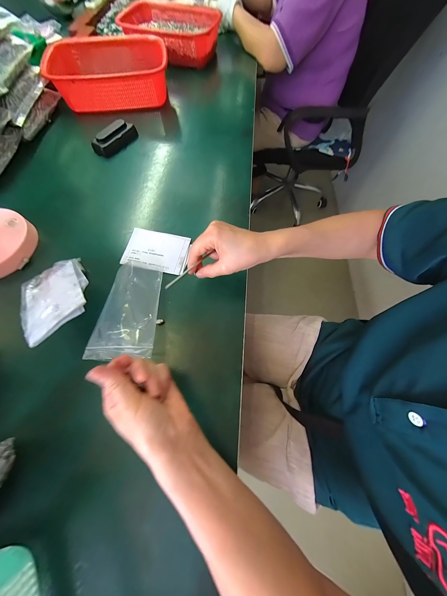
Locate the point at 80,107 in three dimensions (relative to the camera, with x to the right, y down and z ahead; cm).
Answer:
(-35.2, -46.9, 48.4)

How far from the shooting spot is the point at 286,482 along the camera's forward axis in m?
0.350

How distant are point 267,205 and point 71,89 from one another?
3.667ft

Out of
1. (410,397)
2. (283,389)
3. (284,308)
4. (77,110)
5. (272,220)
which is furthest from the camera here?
(272,220)

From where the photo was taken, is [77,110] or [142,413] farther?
[77,110]

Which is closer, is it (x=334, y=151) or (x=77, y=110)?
(x=77, y=110)

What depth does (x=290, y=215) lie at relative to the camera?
4.729ft

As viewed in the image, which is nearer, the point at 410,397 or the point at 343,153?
the point at 410,397

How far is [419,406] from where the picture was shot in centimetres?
16.4

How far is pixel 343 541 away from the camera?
49.4cm

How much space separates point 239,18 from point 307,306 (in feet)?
3.785

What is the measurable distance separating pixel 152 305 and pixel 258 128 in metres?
0.979

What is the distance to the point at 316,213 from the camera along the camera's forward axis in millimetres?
1490

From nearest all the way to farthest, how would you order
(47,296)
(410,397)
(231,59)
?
(410,397) < (47,296) < (231,59)

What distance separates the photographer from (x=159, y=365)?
0.217 meters

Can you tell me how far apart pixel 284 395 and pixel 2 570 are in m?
0.415

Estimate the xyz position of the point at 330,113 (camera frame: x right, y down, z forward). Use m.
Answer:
(0.396, -0.682, 0.731)

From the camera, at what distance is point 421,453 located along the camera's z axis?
0.160 metres

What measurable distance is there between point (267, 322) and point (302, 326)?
8.1 cm

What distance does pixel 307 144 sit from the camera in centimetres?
93.8

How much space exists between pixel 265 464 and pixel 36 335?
413 mm

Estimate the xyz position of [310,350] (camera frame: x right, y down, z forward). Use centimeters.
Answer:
(18.3, 11.1, 41.7)

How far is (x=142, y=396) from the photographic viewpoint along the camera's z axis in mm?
187
